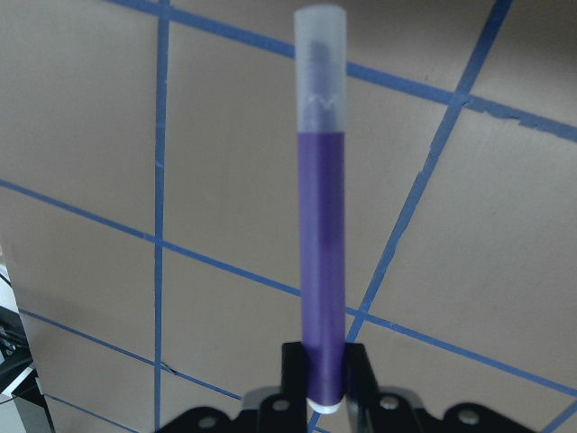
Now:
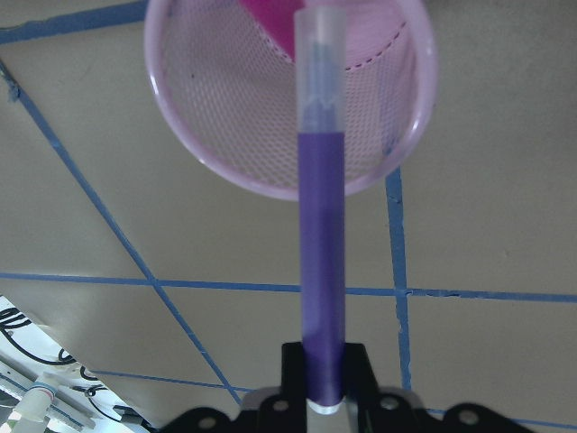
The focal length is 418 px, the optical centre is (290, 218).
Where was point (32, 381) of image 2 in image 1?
out of view
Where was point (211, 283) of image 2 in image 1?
[236, 33]
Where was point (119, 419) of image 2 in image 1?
out of view
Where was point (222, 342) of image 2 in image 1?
[194, 151]
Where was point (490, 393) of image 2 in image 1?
[467, 300]
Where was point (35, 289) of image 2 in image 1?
out of view
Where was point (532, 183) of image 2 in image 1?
out of view
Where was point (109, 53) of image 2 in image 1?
out of view
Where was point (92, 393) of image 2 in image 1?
out of view
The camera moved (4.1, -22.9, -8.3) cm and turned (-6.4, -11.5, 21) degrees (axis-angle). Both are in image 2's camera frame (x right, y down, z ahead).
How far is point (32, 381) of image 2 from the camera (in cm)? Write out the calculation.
In image 1: out of view, so can't triangulate
Depth ~ 101.4 cm
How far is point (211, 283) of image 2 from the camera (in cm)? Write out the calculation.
In image 1: (236, 33)
Lens distortion: small
Corrected for the turn = (236, 33) rotated by (6.4, 11.5, -21) degrees = (244, -2)
Shift in y = -2 - 283 = -285 px
Pixels from centre = -2 - 218 = -220 px
Depth = (focal length * move down - pixels from centre * move ahead) / shift = (418 * (-22.9) - (-220) * (-8.3)) / (-285) = (-9572.2 - 1826) / (-285) = -11398.2 / (-285) = 40.0 cm
